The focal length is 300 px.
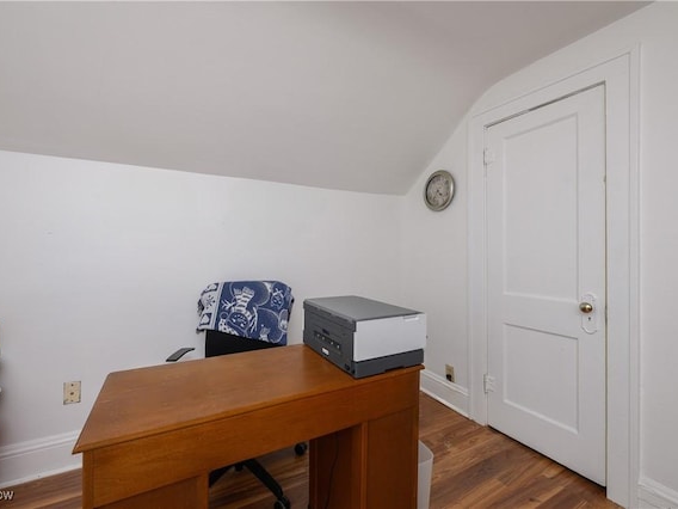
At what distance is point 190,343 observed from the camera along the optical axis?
1.97m

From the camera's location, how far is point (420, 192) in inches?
107

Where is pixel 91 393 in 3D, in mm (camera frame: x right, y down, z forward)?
(-1461, 818, 1713)

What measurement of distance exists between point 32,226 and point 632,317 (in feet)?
10.2

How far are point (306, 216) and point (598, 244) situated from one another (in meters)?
1.83

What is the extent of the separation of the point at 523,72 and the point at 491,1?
686mm

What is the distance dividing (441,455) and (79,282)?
7.74ft

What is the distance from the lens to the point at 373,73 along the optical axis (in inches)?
70.1

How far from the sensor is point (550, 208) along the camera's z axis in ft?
5.95

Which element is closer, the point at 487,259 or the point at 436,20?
the point at 436,20

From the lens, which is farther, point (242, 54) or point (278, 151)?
point (278, 151)

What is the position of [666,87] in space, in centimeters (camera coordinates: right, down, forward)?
(148, -76, 141)

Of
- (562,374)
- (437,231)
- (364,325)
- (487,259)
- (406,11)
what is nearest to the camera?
(364,325)

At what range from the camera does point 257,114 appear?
1802 mm

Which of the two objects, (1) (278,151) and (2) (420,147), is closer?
(1) (278,151)

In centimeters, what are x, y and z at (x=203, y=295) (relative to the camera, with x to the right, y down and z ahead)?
(-85, 26, 185)

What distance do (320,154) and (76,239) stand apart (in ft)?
5.26

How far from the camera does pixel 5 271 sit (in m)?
1.52

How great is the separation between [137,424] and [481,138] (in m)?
2.43

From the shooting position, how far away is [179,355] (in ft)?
4.81

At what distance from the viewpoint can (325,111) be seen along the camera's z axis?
1.92m

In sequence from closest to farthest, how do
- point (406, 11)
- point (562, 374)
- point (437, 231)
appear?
1. point (406, 11)
2. point (562, 374)
3. point (437, 231)

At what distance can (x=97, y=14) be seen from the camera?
1.22m
